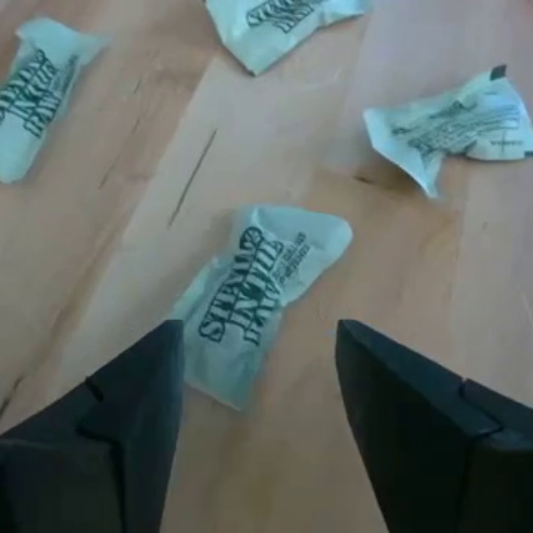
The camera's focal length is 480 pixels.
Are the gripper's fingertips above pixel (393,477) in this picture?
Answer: yes
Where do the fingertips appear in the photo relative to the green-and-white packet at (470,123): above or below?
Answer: below
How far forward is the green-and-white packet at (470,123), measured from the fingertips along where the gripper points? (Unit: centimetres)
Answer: approx. 5.0 centimetres
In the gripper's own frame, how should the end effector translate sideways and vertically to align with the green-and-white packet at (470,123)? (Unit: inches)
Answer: 2.4 inches right and 1.8 inches up
